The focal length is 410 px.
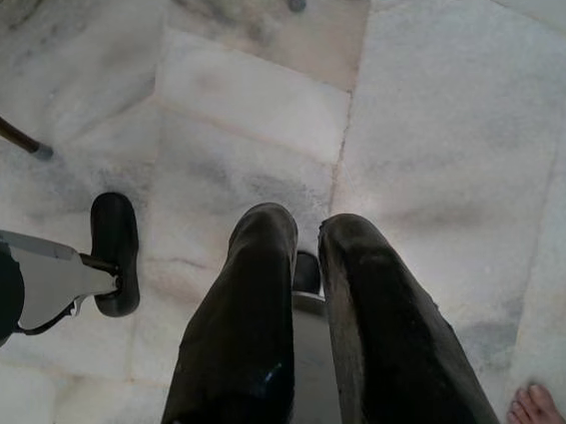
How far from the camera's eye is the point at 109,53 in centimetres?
63.0

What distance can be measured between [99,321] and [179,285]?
0.14 metres

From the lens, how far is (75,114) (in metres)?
0.64

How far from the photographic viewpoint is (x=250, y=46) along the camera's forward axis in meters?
0.62

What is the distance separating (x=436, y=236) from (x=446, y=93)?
0.739 feet

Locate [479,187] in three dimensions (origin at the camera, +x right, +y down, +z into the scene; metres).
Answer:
(0.309, -0.039, 0.630)

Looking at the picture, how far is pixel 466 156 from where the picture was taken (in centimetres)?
62.7

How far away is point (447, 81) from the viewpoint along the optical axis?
0.62 metres

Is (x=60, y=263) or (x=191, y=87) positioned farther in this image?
(x=191, y=87)

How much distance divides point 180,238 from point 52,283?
0.24m

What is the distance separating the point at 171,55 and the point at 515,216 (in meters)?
0.60

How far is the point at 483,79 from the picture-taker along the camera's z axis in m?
0.62

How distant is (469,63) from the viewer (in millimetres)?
618

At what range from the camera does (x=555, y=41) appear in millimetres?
613

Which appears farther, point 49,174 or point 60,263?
point 49,174

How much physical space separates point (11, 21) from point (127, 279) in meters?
0.45

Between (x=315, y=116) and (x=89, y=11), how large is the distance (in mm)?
397

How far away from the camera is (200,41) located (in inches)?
24.61

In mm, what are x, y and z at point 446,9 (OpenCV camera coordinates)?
(253, -314, 613)

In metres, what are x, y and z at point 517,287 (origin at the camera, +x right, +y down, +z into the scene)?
(0.372, 0.120, 0.638)

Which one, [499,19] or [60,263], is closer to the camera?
[60,263]
